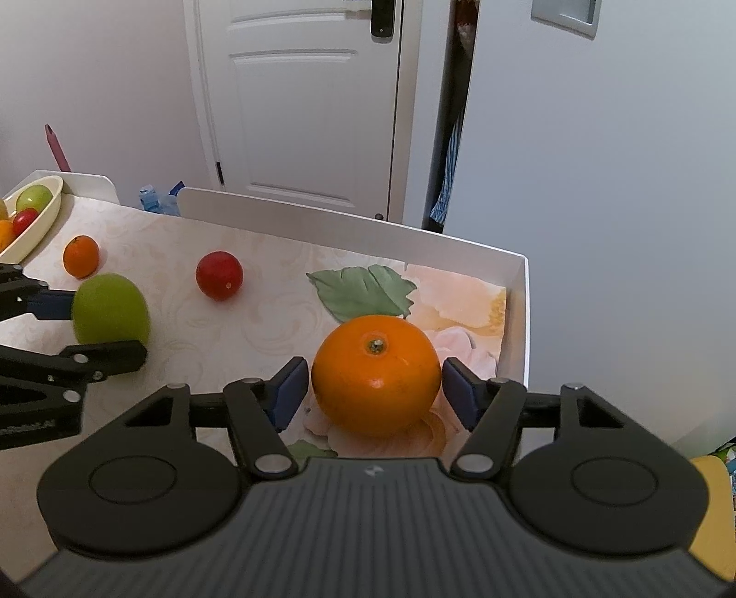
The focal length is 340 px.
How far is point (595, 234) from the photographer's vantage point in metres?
0.240

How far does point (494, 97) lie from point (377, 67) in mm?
865

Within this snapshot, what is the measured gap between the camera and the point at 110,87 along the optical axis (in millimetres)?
707

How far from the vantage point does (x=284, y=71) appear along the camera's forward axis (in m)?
0.967

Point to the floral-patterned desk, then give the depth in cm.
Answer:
[257, 330], 19.5 cm

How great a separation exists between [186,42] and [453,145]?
4.285ft

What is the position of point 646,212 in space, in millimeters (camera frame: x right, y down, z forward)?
(222, -58, 209)

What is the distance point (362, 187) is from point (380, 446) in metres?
1.149

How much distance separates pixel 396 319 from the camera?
13.7cm

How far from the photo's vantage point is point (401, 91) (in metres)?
0.919

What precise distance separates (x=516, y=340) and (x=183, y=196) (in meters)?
0.265

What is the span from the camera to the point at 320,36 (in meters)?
0.852

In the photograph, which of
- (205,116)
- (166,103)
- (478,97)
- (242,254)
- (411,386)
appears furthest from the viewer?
(205,116)

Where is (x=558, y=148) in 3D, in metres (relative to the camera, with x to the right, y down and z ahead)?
(0.134, -0.097, 0.207)

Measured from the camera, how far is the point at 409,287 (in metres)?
0.216

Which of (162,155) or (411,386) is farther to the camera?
(162,155)

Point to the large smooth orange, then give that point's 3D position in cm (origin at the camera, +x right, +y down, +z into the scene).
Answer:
(375, 374), at (0.1, 3.2, 11.7)

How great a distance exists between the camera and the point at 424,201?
10.98 inches

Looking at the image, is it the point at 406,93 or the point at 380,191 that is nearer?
the point at 406,93
